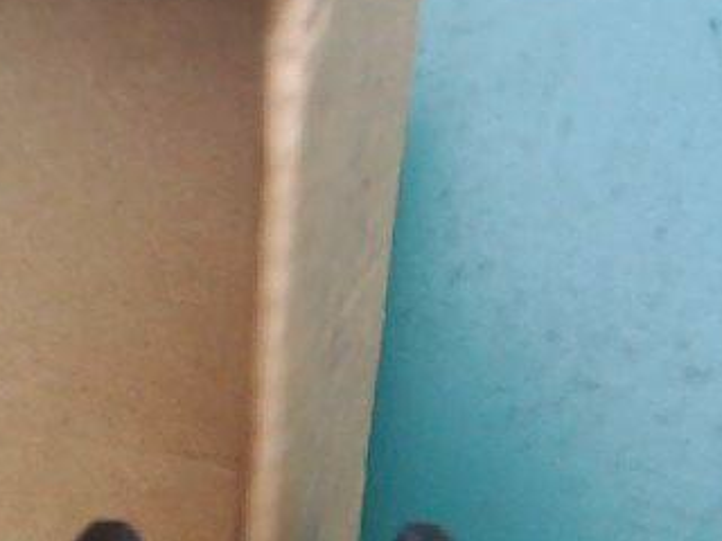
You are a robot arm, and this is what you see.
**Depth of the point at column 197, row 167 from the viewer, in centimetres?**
22.3 centimetres

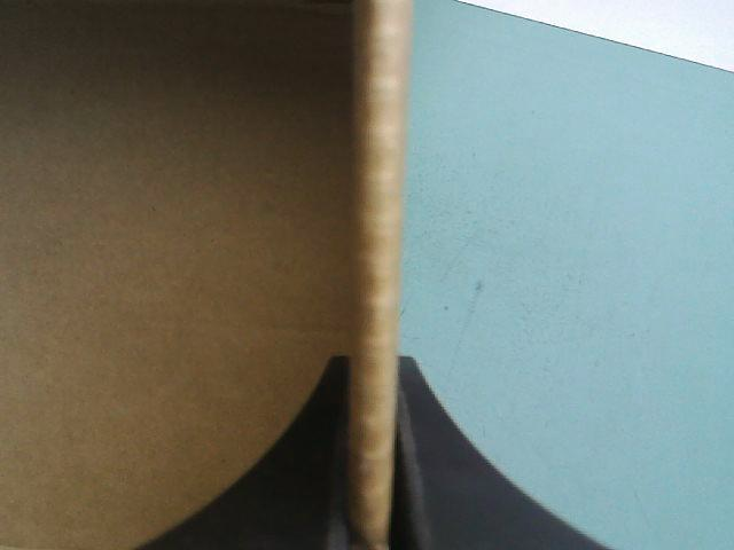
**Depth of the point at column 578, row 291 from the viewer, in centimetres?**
50.0 centimetres

